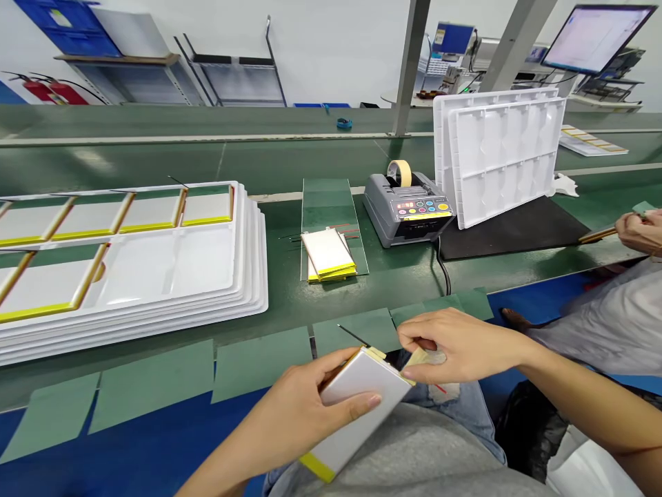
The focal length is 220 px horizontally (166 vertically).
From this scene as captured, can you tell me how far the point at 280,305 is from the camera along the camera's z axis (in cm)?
38.3

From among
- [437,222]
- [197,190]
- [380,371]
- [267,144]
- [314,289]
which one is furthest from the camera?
[267,144]

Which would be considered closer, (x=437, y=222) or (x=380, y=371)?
(x=380, y=371)

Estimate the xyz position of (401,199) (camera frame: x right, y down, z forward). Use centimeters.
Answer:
(11.6, -10.7, 34.0)

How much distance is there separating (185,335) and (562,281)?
1818 mm

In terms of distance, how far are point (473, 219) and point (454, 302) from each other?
255mm

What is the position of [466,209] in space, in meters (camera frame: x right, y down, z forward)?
(0.289, -0.113, 0.411)

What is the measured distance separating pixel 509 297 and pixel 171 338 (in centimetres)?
143.2

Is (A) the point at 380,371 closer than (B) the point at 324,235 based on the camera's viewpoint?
Yes

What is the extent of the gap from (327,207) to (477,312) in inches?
17.17

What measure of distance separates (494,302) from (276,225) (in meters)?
1.241

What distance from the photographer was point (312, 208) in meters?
0.537

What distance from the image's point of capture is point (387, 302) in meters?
0.361

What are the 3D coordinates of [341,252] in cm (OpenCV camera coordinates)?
(2.0, 0.9, 38.2)

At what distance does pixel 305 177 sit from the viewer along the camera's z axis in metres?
0.654

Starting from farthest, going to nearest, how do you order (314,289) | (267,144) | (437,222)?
1. (267,144)
2. (314,289)
3. (437,222)

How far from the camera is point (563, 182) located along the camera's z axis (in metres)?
0.565

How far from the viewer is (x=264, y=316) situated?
0.373 meters

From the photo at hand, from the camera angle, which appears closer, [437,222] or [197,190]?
[437,222]

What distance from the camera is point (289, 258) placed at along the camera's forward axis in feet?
1.454

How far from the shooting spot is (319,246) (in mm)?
393

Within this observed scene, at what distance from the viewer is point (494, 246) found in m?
0.407

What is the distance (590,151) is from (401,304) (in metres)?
1.322
